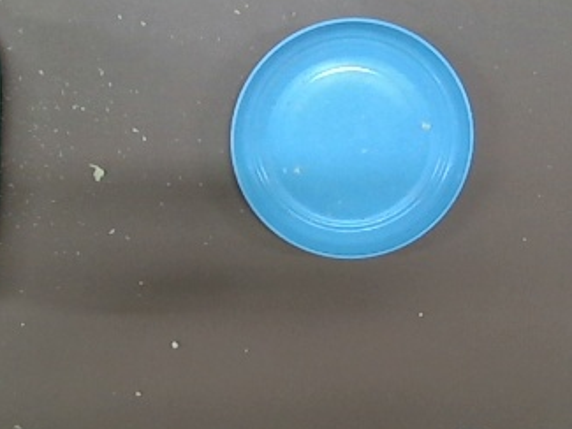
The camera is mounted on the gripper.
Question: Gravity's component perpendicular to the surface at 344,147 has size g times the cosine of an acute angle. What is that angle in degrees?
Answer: 1

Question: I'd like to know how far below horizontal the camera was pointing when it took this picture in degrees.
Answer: 76

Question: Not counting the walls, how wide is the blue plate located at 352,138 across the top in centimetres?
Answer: 19

